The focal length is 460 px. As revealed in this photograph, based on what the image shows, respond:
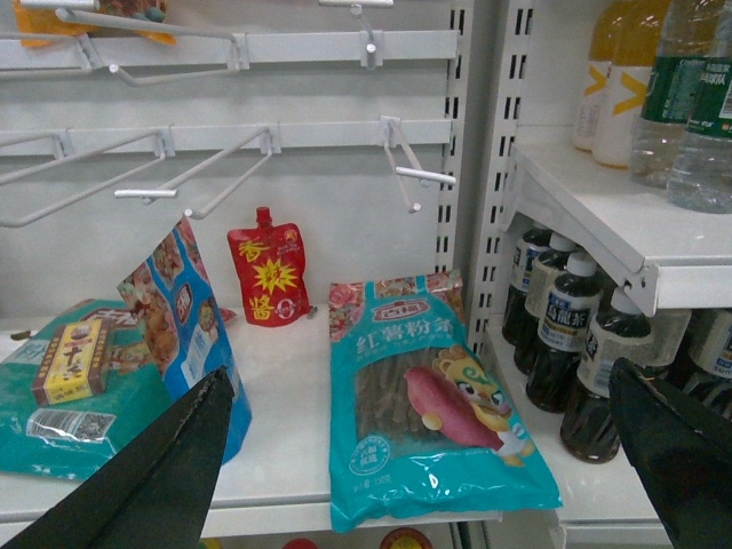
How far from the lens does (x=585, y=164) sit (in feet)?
1.72

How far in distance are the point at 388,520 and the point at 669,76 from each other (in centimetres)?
47.0

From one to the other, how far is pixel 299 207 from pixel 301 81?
6.54 inches

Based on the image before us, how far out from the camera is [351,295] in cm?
69.5

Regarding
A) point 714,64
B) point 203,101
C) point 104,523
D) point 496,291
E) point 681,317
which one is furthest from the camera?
point 496,291

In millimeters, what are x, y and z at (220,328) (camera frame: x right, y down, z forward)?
(-163, 46, 484)

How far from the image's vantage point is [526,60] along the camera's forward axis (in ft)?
1.86

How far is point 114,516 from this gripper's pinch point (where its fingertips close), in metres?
0.06

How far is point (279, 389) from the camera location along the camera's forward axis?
1.834 feet

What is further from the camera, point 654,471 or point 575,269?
point 575,269

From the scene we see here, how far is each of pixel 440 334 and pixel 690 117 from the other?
0.33m

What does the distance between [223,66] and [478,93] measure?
32.6 centimetres

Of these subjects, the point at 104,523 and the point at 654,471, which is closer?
the point at 104,523

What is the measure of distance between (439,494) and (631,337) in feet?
0.78

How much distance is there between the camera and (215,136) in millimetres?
568

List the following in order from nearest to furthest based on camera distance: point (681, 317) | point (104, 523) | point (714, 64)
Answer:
point (104, 523) → point (714, 64) → point (681, 317)

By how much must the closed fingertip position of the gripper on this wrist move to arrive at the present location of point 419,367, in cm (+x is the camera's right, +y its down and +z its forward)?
(4.0, 6.9, 41.2)

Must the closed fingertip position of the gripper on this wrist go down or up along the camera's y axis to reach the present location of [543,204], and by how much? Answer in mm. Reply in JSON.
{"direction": "up", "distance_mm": 112}

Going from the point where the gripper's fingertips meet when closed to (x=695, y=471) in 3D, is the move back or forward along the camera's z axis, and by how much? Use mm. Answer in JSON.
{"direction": "back", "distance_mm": 22}

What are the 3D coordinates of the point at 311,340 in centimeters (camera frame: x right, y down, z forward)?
(-8.9, 7.7, 64.7)

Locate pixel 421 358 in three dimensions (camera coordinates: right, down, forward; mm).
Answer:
(53, 84, 526)

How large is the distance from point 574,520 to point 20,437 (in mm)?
546

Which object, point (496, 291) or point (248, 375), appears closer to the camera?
point (248, 375)

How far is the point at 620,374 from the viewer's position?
0.10 meters

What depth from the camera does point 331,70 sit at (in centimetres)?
55.7

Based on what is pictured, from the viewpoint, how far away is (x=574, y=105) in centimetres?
59.4

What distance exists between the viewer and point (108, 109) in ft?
1.83
